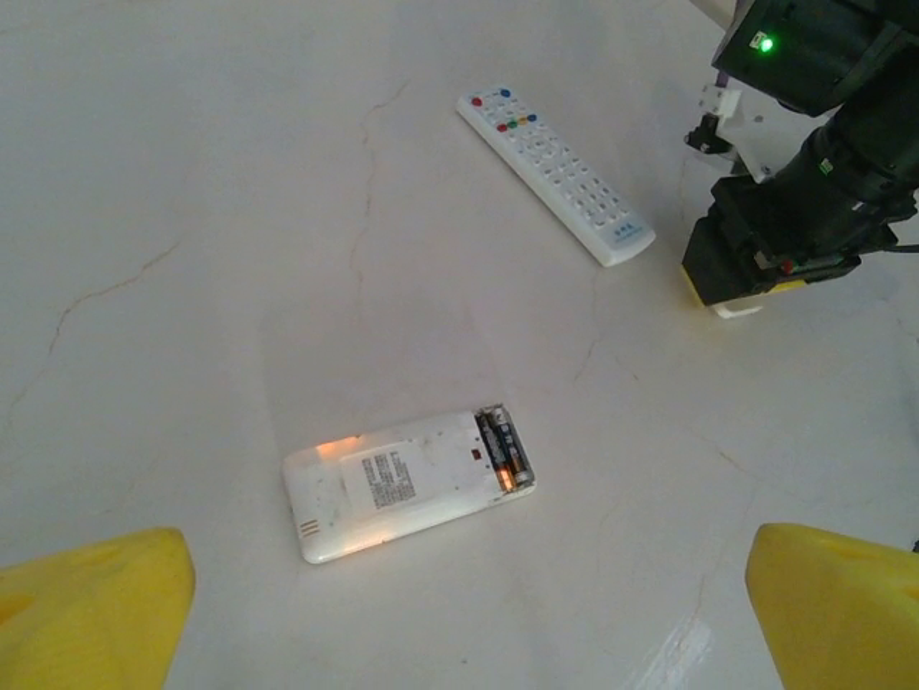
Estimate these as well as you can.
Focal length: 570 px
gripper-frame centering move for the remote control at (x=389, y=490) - Left 1.5 in / down 4.4 in.
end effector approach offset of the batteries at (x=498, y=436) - 7.4 in.
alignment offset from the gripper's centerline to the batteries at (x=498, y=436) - Right 0.7 in / down 4.2 in.
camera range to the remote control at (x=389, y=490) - 10.8 in.
